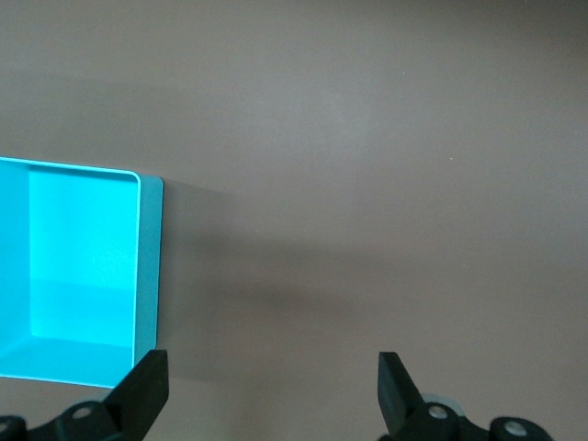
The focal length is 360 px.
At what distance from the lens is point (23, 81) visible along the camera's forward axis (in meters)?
0.560

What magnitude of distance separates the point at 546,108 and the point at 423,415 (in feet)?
1.997

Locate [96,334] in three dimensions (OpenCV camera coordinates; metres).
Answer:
(-0.350, 0.192, 0.615)

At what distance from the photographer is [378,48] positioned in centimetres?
53.8

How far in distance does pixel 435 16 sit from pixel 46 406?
929mm

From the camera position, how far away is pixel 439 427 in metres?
0.097

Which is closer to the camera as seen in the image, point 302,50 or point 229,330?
point 302,50

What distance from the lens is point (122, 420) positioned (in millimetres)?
113

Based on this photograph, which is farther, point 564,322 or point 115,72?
point 564,322

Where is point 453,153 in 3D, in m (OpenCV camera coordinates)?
(0.246, -0.111, 0.558)

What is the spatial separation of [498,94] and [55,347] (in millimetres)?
826

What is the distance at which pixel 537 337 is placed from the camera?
597 millimetres

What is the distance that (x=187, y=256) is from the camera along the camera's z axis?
59.4 cm

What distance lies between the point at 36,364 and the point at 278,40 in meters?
0.626

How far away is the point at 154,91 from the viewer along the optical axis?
21.91 inches

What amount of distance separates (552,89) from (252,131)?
0.466 meters

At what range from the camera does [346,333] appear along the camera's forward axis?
605 mm

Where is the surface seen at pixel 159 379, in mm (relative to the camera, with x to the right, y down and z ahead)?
(-55, 62, 142)

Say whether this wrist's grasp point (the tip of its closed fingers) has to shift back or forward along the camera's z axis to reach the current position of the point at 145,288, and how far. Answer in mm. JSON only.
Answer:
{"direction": "forward", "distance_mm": 370}

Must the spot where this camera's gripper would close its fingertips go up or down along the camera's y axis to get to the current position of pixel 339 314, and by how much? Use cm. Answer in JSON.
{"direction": "down", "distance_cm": 9.0}

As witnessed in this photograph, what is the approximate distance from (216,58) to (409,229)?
40.6 cm

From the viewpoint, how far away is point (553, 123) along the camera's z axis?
1.795ft

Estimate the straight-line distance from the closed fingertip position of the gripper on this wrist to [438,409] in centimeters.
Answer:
8.0

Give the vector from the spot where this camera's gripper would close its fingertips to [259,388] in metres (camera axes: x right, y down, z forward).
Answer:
(-0.055, 0.226, 0.460)

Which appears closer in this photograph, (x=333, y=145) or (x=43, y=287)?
(x=333, y=145)
